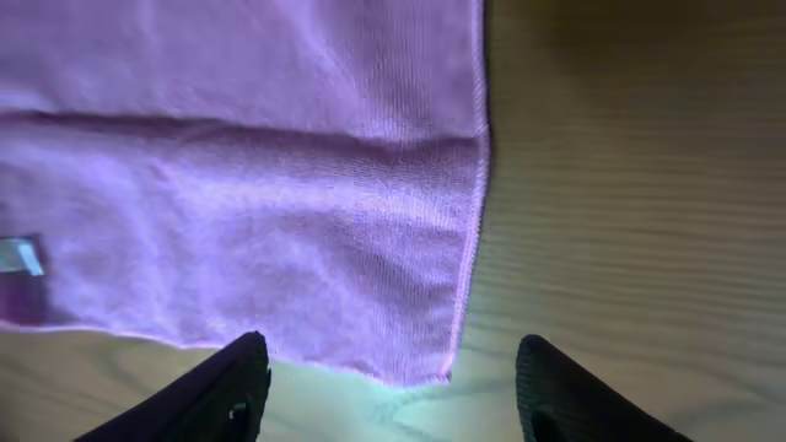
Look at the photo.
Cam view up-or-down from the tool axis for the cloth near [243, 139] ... up
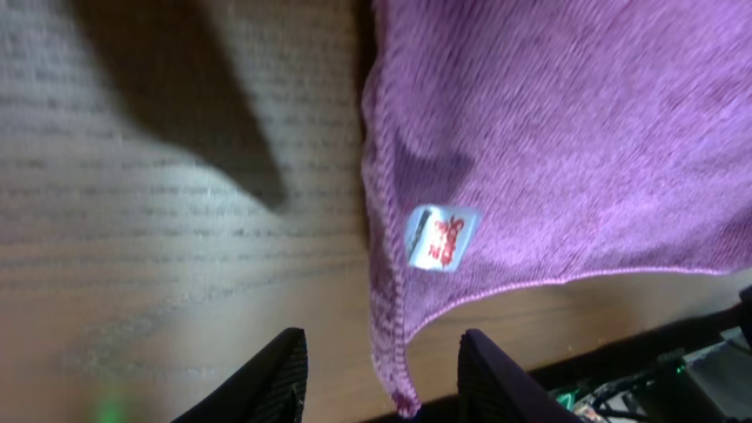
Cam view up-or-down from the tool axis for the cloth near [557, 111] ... up
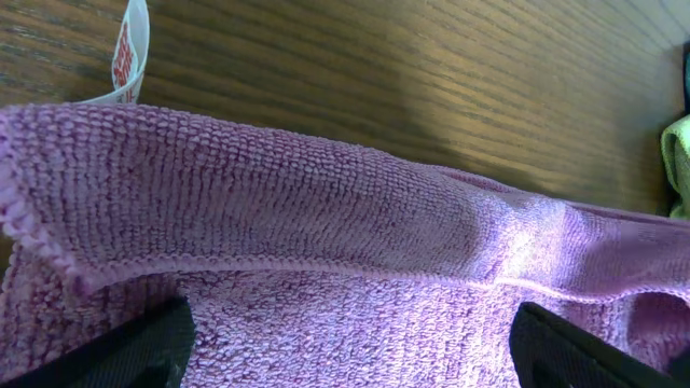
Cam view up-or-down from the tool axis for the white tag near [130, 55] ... up
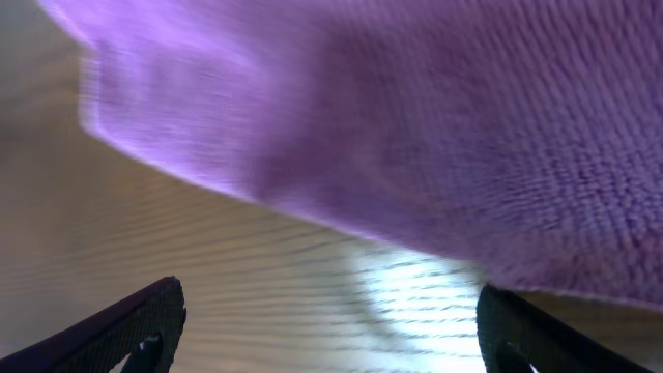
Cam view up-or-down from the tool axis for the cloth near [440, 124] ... up
